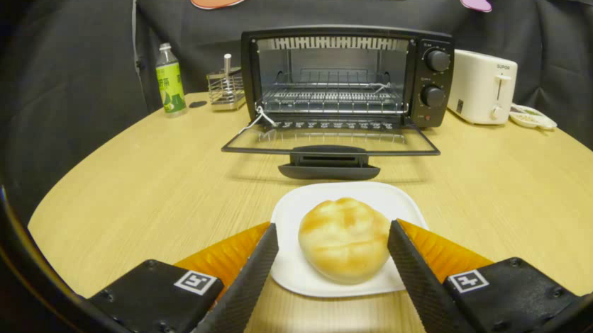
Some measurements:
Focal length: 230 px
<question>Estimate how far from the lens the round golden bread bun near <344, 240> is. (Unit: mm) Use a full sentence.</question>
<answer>The distance between the lens and the round golden bread bun near <344, 240> is 150 mm.</answer>
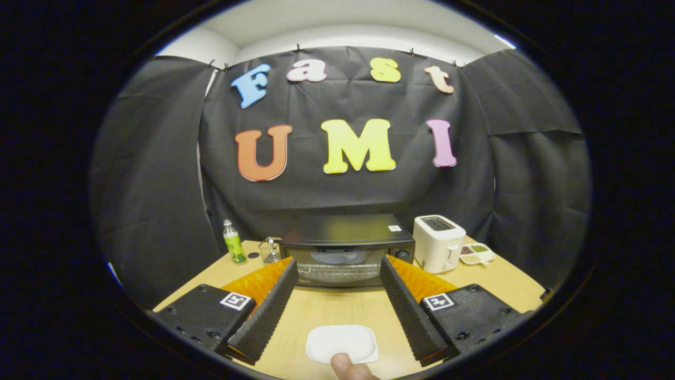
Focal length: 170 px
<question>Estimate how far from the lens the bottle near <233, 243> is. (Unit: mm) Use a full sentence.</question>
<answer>The distance between the lens and the bottle near <233, 243> is 498 mm.</answer>
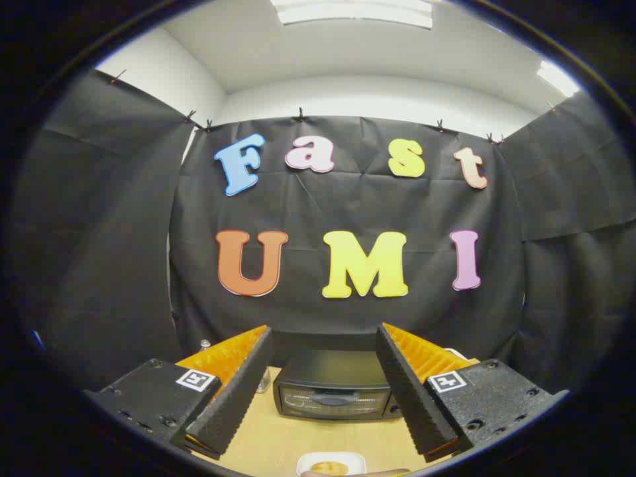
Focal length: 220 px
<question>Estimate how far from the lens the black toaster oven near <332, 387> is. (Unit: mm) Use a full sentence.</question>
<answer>The distance between the lens and the black toaster oven near <332, 387> is 355 mm.</answer>
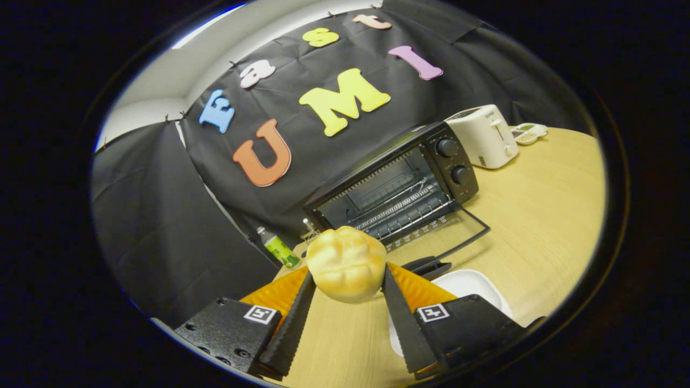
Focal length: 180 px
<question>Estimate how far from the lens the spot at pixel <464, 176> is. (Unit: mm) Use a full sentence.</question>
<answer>The distance between the lens and the spot at pixel <464, 176> is 266 mm.</answer>
